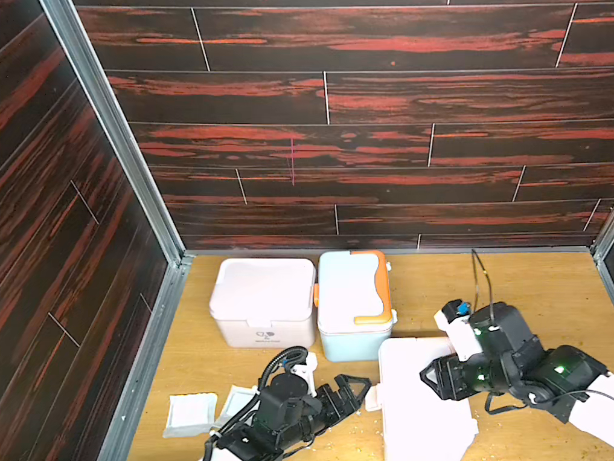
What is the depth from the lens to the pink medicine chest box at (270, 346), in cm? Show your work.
Edge pixels: (228, 346), (312, 345)
Actual span ≈ 19.1 cm
Span in the image = sqrt((312 - 228)^2 + (346 - 345)^2) = 84 px
Focal length ≈ 440 px
Distance = focal length * actual span / span in the image = 440 * 19.1 / 84 = 100.0 cm
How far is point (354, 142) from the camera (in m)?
0.978
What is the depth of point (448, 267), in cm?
119.1
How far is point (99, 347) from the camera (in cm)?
92.5
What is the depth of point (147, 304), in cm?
112.5
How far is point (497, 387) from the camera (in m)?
0.619
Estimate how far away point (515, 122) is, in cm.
94.7
